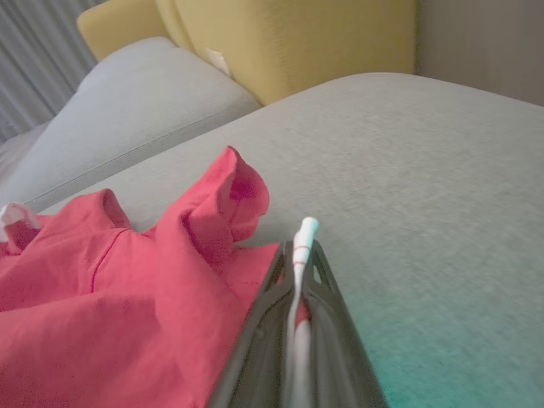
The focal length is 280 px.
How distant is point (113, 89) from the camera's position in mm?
851

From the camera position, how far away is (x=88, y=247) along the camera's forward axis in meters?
0.165

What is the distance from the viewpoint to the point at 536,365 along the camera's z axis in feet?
0.299

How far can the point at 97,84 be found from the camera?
41.16 inches

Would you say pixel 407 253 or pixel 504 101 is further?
pixel 504 101

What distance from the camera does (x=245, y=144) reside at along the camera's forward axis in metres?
0.290

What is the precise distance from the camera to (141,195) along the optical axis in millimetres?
270

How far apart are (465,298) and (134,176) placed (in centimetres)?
31.7

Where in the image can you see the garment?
[74, 306]

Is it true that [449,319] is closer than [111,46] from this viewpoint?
Yes

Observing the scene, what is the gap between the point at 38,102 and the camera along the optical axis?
10.054 ft

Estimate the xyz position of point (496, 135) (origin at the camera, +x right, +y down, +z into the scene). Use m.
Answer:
(0.166, -0.052, 0.195)

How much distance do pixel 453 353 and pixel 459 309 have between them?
21 millimetres

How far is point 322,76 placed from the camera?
1.679 ft

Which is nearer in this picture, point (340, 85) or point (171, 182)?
point (171, 182)

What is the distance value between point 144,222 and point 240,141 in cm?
12.8

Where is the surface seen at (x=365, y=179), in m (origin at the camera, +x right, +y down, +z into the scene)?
(0.066, -0.017, 0.194)

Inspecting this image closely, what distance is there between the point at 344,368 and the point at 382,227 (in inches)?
4.63
